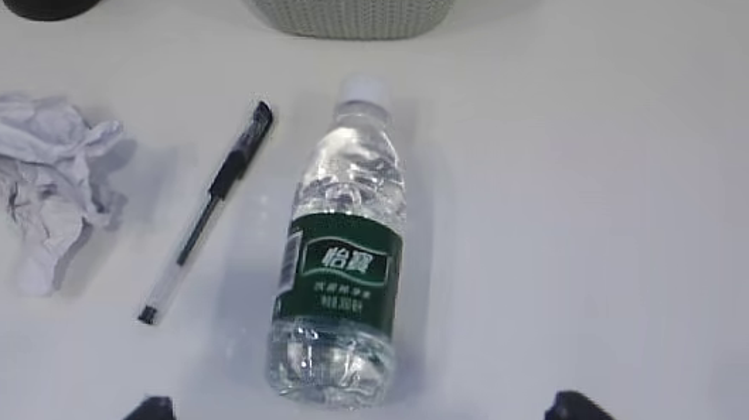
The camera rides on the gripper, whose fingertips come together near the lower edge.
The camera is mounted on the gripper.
<question>From the wrist camera view, how far is the paper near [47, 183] from the fingertips? Reply in plain English.</question>
<answer>Something like 30.2 centimetres.</answer>
<question>From the wrist camera view, how far is the bottle from the fingertips? Reply in plain English.</question>
<answer>Something like 20.5 centimetres.</answer>
<question>From the wrist camera view, how far is the pen from the fingertips? Reply in plain English.</question>
<answer>Something like 29.8 centimetres.</answer>
